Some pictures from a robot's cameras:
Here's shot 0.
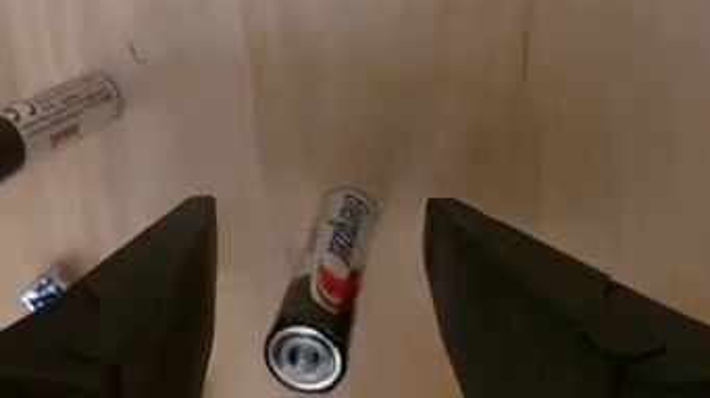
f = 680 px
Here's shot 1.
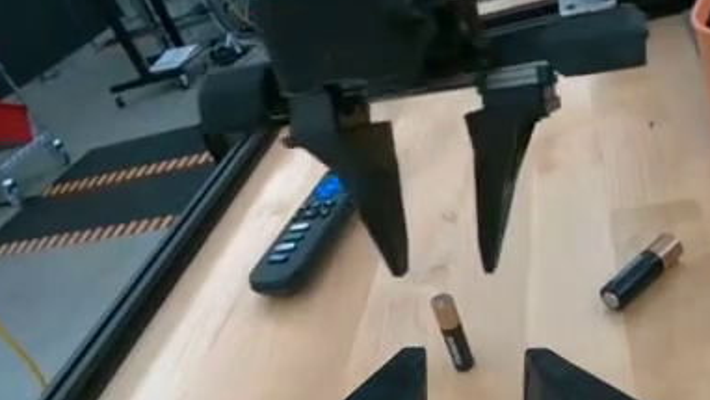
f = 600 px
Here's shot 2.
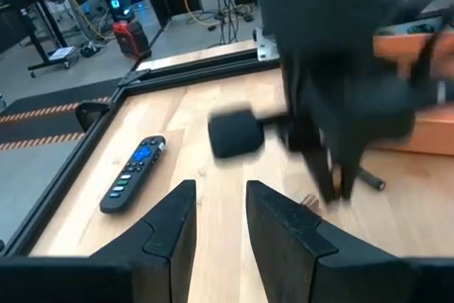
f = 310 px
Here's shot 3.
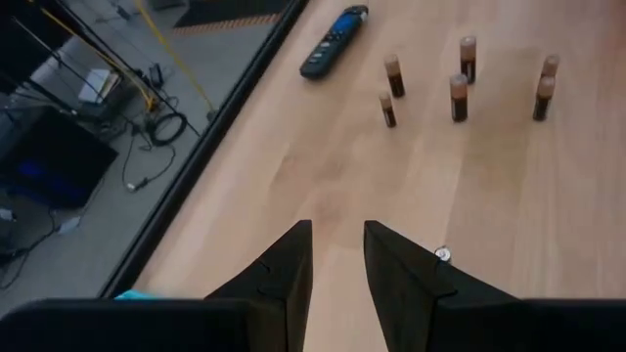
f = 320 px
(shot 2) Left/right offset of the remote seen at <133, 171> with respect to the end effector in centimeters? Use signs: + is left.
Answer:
9.6
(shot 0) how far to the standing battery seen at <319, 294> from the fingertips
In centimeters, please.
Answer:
2.4
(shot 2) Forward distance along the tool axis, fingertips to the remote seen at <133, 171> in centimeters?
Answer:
26.9
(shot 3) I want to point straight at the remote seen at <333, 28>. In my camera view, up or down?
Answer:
up
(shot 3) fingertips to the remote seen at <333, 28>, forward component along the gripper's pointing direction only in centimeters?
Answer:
38.2
